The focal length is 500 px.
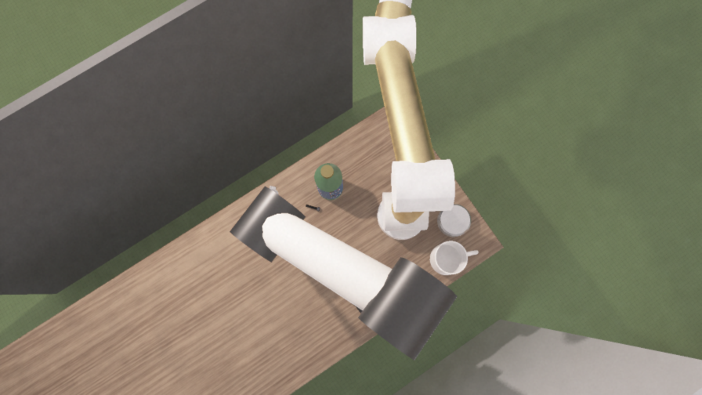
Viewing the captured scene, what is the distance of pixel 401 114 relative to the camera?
3.177 feet

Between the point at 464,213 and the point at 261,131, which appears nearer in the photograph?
the point at 464,213

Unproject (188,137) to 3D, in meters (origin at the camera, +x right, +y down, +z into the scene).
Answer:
(-0.465, -0.172, 1.426)

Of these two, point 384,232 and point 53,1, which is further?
point 53,1

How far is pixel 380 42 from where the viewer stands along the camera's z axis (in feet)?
3.382

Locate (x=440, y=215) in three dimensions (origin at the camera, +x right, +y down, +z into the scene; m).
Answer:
(0.236, 0.046, 1.311)

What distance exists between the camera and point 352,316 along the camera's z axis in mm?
1297

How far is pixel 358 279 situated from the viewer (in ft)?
2.207

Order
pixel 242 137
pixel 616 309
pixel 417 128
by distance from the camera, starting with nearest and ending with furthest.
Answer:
pixel 417 128
pixel 242 137
pixel 616 309

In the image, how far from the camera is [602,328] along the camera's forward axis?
1897 millimetres

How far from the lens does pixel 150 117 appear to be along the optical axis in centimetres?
121.4

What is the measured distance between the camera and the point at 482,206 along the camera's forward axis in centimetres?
198.3

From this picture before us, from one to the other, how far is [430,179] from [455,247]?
1.495 ft

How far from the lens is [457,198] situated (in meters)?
1.353

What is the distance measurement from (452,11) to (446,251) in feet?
4.124

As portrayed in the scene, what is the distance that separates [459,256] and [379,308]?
0.742 meters

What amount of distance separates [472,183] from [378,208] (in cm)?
80.5
